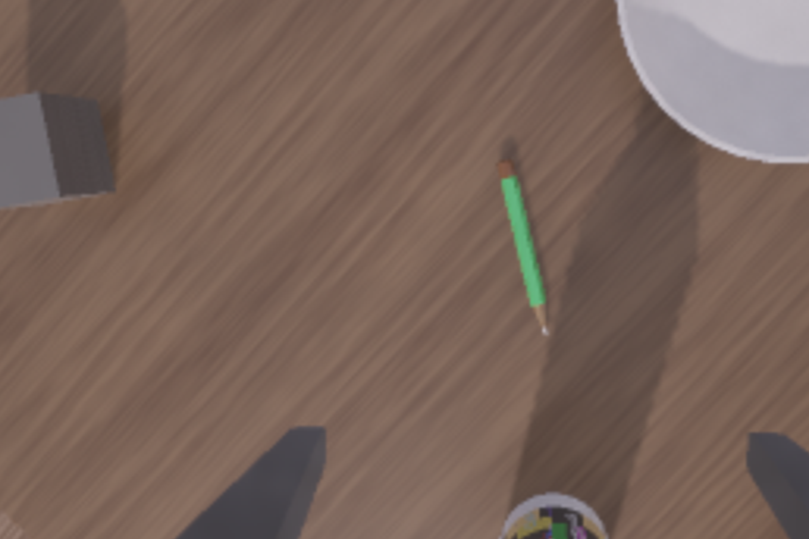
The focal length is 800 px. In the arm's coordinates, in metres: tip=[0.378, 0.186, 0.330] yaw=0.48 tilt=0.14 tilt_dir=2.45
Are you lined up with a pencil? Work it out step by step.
Pencil: at (522, 239)
Going straight down, the gripper lands at: (528, 251)
Offset right in the picture ≈ -0.003 m
Offset up in the picture ≈ 0.006 m
Picture right, in the arm's axes = (cos(yaw), sin(yaw)) = (cos(0.48), sin(0.48)) = (0.887, 0.462)
Picture up, in the arm's axes = (-sin(yaw), cos(yaw)) = (-0.462, 0.887)
Move = offset right * picture right + offset up * picture up = -0.003 * (0.887, 0.462) + 0.006 * (-0.462, 0.887) = (-0.005, 0.004) m
New position = tip + move = (0.378, 0.186) + (-0.005, 0.004) = (0.373, 0.190) m
Length of the move = sqrt((-0.005)^2 + 0.004^2) = 0.006 m
Lined up (within 0.02 m)? 0.006 < 0.02, so yes
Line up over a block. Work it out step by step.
Block: at (36, 151)
Going straight down, the gripper lands at: (528, 251)
Offset right in the picture ≈ -0.226 m
Offset up in the picture ≈ 0.048 m
Picture right, in the arm's axes = (cos(yaw), sin(yaw)) = (cos(0.48), sin(0.48)) = (0.887, 0.462)
Picture up, in the arm's axes = (-sin(yaw), cos(yaw)) = (-0.462, 0.887)
Move = offset right * picture right + offset up * picture up = -0.226 * (0.887, 0.462) + 0.048 * (-0.462, 0.887) = (-0.223, -0.062) m
New position = tip + move = (0.378, 0.186) + (-0.223, -0.062) = (0.155, 0.124) m
Length of the move = sqrt((-0.223)^2 + (-0.062)^2) = 0.231 m
Lined up before the move (within 0.02 m)? 0.231 >= 0.02, so no
